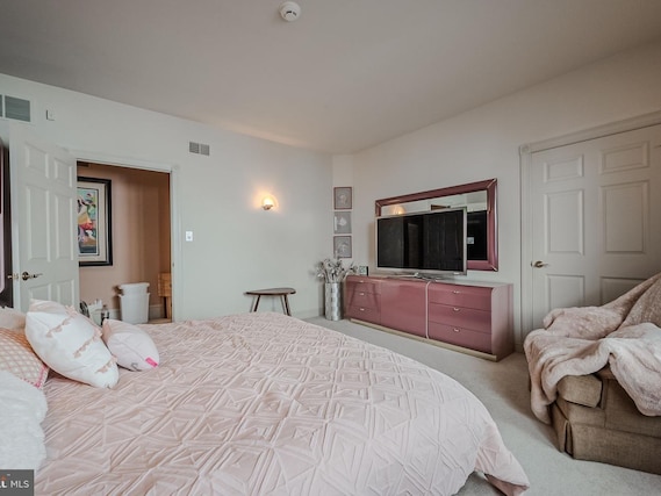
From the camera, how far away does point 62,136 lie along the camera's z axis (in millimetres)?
2872

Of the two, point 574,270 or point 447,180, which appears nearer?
point 574,270

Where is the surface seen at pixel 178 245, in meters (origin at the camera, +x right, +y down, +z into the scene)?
(-1.79, -0.03, 3.55)

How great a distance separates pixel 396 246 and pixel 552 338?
228cm

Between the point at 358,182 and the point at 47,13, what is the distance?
12.6 ft

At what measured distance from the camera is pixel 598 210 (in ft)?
8.98

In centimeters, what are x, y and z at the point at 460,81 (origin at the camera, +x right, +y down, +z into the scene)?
(123, -158, 292)

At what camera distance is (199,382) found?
119 cm

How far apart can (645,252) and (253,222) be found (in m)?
4.00

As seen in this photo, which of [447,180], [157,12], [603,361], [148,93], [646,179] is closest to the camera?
[603,361]

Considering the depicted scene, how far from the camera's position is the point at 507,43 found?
2372 mm

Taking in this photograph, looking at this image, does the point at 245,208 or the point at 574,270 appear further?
the point at 245,208

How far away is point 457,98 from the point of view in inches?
128

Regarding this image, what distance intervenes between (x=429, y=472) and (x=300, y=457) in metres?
0.47

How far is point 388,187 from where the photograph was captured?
4.51 meters

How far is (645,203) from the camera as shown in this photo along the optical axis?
251 centimetres

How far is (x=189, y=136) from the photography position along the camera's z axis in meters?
3.65

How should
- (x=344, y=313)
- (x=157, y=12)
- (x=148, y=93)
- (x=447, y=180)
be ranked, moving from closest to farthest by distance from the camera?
(x=157, y=12) → (x=148, y=93) → (x=447, y=180) → (x=344, y=313)

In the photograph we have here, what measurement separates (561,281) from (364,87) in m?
2.66

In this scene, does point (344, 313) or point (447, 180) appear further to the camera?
point (344, 313)

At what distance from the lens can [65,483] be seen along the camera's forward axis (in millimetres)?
692

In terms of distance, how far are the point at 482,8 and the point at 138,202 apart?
488cm

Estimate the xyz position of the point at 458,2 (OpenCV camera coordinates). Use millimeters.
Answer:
(812, -1561, 1957)
